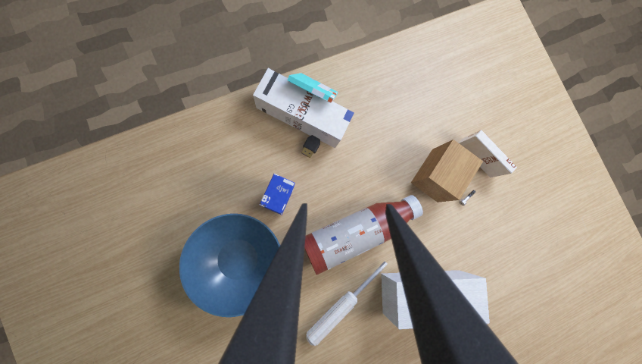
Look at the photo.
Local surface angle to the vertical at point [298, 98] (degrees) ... 90
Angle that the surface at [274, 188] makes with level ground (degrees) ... 0
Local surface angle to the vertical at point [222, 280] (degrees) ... 55
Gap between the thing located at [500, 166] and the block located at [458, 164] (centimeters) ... 2.5
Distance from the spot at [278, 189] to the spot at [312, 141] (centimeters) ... 11.3
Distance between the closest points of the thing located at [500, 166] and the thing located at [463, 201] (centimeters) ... 3.5
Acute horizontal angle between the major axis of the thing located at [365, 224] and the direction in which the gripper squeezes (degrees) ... 25
